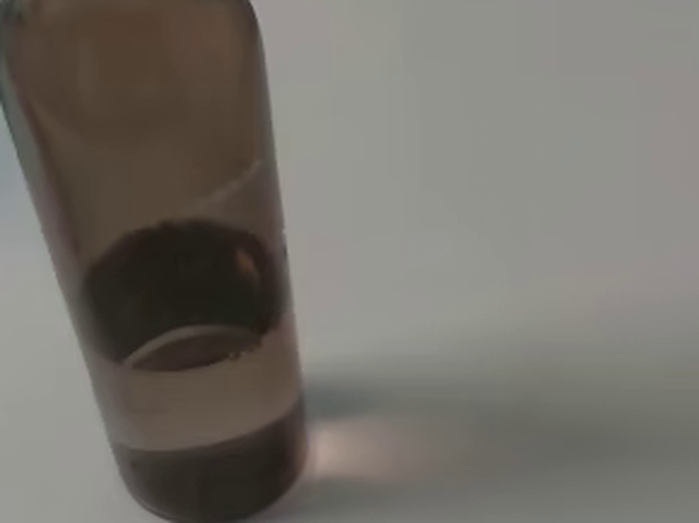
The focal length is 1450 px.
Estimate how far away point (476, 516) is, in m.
0.459
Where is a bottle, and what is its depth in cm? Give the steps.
Pixel: (150, 201)
Opposite edges: (26, 174), (274, 138)
Span in pixels = sqrt((274 - 26)**2 + (174 - 138)**2) = 251 px
Physical span ~ 6.4 cm
Depth = focal length * physical span / span in pixels = 1450 * 6.4 / 251 = 37.0 cm
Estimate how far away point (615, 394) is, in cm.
48.9
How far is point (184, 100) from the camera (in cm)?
35.0
